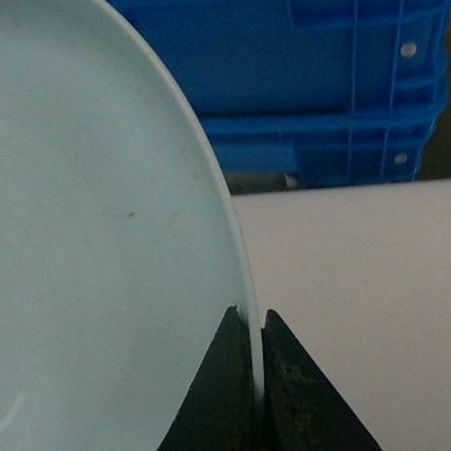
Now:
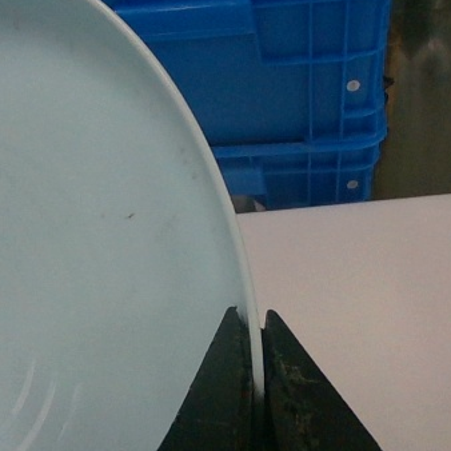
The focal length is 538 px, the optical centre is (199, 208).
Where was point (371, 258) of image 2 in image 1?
[419, 257]
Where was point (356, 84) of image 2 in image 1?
[413, 48]
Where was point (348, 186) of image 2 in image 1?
[396, 160]
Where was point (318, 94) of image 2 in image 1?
[363, 60]
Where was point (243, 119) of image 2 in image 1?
[271, 88]
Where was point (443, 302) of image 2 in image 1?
out of view
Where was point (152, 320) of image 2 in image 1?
moved
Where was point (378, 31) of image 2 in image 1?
out of view
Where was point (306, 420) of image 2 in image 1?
on the gripper
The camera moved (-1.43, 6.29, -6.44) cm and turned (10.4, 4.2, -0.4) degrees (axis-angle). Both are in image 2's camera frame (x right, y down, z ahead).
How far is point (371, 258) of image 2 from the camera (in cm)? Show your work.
In image 1: (419, 257)
Lens distortion: small
Corrected for the turn = (419, 257) rotated by (-10.4, -4.2, 0.4) degrees = (380, 357)
Shift in y = 357 - 258 = 99 px
Pixels from centre = 357 - 208 = 149 px
Depth = (focal length * move down - pixels from centre * move ahead) / shift = (538 * 6.29 - 149 * (-6.44)) / 99 = (3384.02 - (-959.56)) / 99 = 4343.58 / 99 = 43.9 cm
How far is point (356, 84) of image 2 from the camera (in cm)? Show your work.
In image 1: (413, 48)
Lens distortion: small
Corrected for the turn = (413, 48) rotated by (-10.4, -4.2, 0.4) degrees = (363, 154)
Shift in y = 154 - 84 = 70 px
Pixels from centre = 154 - 208 = -54 px
Depth = (focal length * move down - pixels from centre * move ahead) / shift = (538 * 6.29 - (-54) * (-6.44)) / 70 = (3384.02 - 347.76) / 70 = 3036.26 / 70 = 43.4 cm
